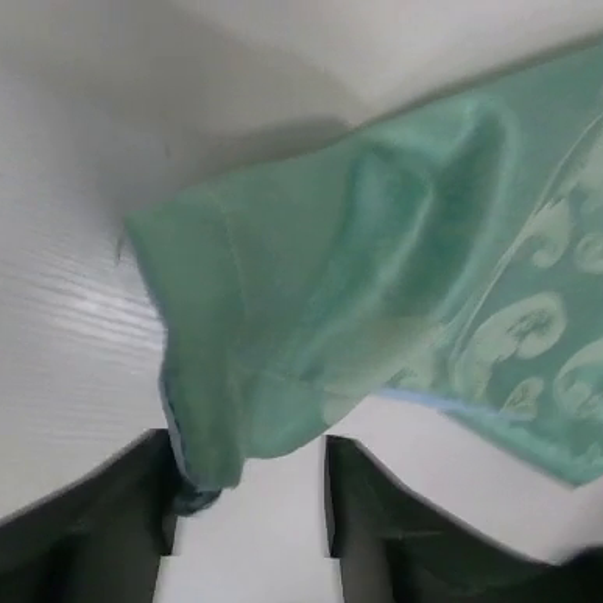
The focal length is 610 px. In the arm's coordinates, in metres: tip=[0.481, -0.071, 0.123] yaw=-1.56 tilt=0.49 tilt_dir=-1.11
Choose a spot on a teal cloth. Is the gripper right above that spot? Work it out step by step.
Teal cloth: at (532, 251)
Where the gripper would land: (137, 262)
Gap right in the picture ≈ 0.182 m
Gap up in the picture ≈ -0.027 m
Picture right, in the arm's axes = (cos(yaw), sin(yaw)) = (cos(-1.56), sin(-1.56)) = (0.011, -1.000)
Picture up, in the arm's axes = (-sin(yaw), cos(yaw)) = (1.000, 0.011)
Move = gap right · picture right + gap up · picture up = 0.182 · (0.011, -1.000) + (-0.027) · (1.000, 0.011) = (-0.025, -0.182) m
New position = tip + move = (0.481, -0.071) + (-0.025, -0.182) = (0.456, -0.253) m
Length of the move = √((-0.025)² + (-0.182)²) = 0.184 m
Lined up (within 0.02 m)? 0.184 ≥ 0.02, so no
